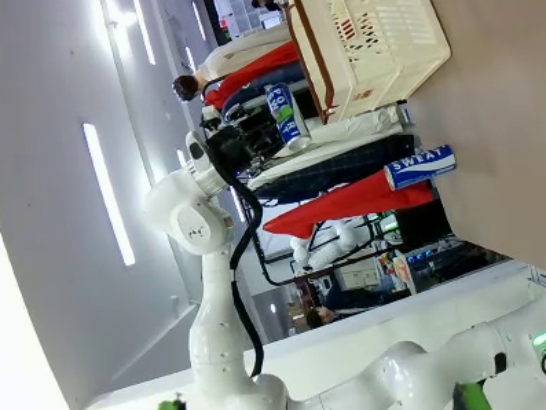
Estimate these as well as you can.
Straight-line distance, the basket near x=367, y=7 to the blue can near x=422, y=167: 32.7 cm.
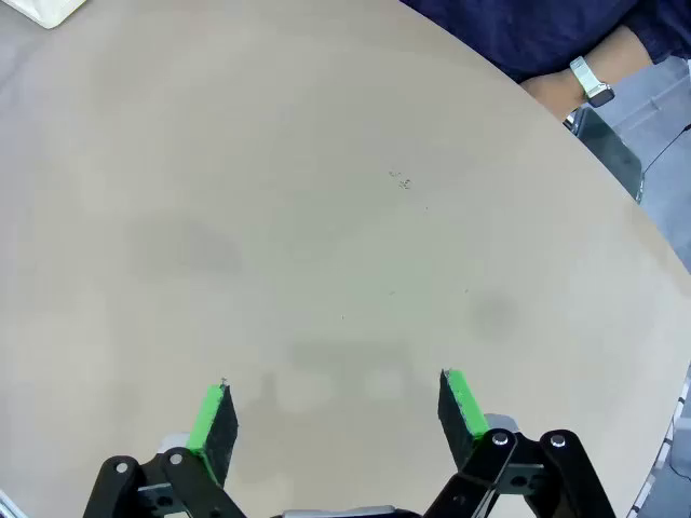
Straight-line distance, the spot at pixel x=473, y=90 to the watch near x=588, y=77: 16.7 cm.
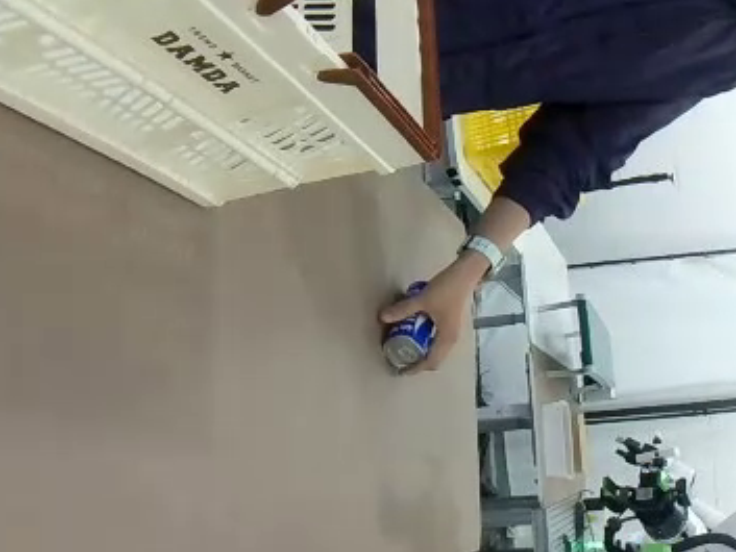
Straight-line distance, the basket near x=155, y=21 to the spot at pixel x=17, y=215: 15.8 cm.
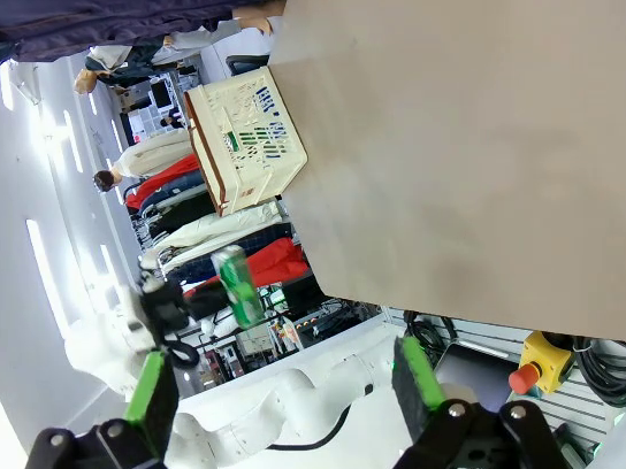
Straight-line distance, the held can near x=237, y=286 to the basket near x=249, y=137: 36.8 cm.
